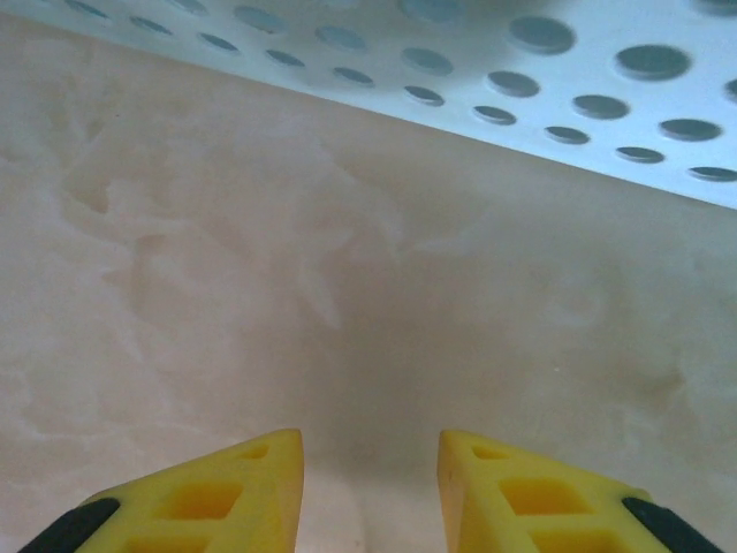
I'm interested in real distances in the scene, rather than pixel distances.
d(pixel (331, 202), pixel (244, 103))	4 cm
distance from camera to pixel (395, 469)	11 cm
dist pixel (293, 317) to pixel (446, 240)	4 cm
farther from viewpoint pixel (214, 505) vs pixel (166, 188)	pixel (166, 188)
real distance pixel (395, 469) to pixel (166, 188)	9 cm
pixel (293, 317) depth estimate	12 cm
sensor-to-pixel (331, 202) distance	12 cm
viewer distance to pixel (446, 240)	11 cm
